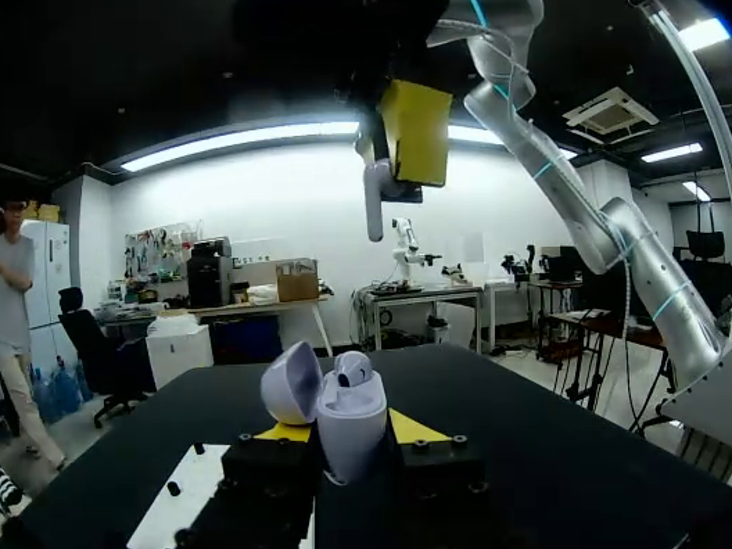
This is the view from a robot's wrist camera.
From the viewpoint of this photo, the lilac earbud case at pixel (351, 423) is 8cm away.
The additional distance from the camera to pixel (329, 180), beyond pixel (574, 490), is 297cm.
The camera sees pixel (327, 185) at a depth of 312cm.
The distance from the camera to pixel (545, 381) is 198cm.
